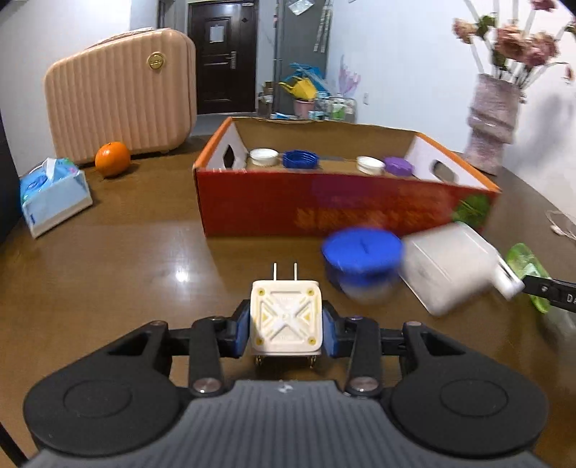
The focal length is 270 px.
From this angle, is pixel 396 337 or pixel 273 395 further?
pixel 396 337

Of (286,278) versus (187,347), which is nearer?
(187,347)

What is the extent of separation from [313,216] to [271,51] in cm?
467.6

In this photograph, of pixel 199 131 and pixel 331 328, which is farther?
pixel 199 131

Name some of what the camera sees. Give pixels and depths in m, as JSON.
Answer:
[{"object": "red box", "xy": [323, 205], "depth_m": 0.237}, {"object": "white plug adapter", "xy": [285, 319], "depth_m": 0.127}]

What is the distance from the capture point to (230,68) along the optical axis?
3.82m

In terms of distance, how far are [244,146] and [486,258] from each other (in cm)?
37.6

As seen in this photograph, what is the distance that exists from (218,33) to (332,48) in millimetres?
2428

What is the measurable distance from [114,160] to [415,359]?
45.4 cm

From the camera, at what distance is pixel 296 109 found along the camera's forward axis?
2657mm

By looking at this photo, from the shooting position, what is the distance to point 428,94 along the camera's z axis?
999 mm

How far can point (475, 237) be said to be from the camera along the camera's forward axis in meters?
0.21

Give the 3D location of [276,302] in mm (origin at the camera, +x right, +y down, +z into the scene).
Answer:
(-5, 31, 131)

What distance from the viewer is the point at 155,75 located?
0.35 metres

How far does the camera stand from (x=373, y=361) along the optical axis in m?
0.07

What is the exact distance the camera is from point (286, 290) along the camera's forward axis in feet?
0.44

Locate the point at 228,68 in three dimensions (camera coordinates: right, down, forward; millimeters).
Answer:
(-977, -2887, 3807)

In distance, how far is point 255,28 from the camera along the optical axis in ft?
11.18
